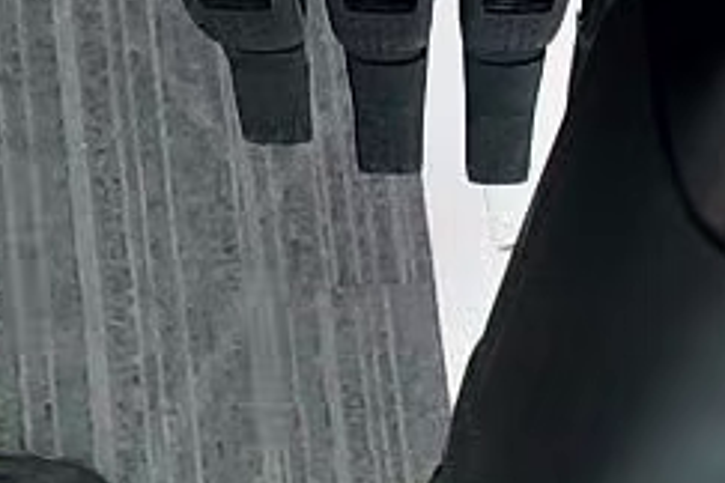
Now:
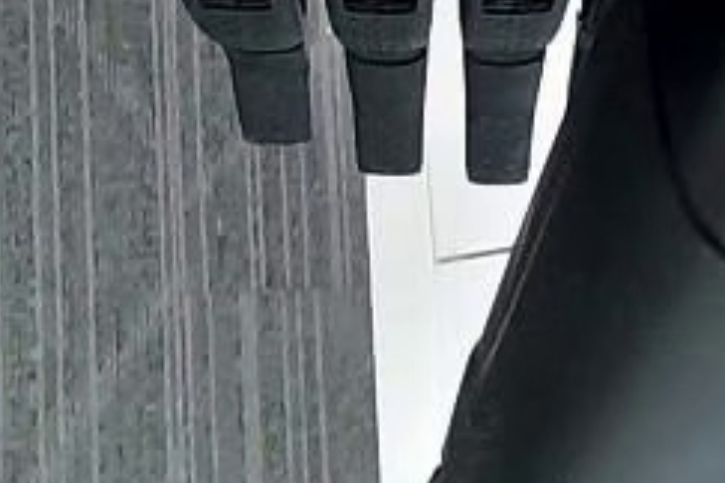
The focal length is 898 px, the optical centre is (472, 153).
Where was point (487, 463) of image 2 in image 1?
on the gripper
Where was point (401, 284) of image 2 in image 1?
[465, 276]
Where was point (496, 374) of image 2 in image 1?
on the gripper
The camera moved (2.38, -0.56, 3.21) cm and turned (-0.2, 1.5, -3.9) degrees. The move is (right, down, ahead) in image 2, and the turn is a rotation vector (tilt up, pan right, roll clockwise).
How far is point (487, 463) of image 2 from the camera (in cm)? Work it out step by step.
Same point in image 1: it moves with the camera, so can't triangulate
Depth ≈ 7.4 cm
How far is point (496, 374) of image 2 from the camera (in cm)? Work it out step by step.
Same point in image 1: it moves with the camera, so can't triangulate
Depth ≈ 7.3 cm
